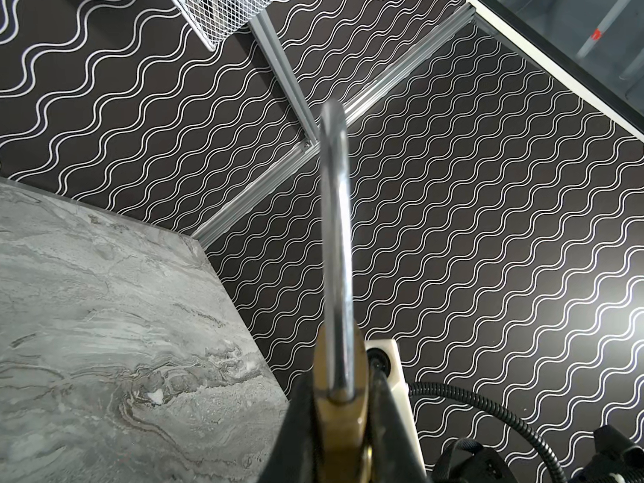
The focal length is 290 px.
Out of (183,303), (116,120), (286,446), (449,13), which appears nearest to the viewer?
(286,446)

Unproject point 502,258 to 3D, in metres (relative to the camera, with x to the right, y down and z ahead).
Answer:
(0.397, 0.034, 0.598)

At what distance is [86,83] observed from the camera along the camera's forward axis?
0.405m

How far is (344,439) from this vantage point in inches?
2.51

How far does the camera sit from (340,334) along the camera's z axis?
0.214ft

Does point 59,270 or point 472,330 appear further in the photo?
point 472,330

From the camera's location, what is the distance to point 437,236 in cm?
65.0

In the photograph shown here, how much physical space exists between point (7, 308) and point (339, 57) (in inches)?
25.29

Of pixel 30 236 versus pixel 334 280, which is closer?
pixel 334 280

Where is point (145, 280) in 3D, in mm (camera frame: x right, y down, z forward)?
(-286, 58, 501)

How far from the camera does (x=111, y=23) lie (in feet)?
1.219

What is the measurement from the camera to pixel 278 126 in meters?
0.682

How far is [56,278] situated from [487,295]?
712mm

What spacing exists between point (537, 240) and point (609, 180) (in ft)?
0.645

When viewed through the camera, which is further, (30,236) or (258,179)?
(258,179)

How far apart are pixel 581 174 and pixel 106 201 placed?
970 millimetres

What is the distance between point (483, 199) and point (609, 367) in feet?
1.249

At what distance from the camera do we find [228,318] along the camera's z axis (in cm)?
64.1

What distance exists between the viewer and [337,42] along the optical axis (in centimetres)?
58.9

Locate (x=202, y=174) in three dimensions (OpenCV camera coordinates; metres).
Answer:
(-0.261, -0.140, 0.655)

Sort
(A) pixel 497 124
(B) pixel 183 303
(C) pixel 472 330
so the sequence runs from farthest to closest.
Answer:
(A) pixel 497 124 > (C) pixel 472 330 > (B) pixel 183 303

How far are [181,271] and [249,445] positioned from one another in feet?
1.058

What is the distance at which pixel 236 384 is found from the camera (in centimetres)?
52.3
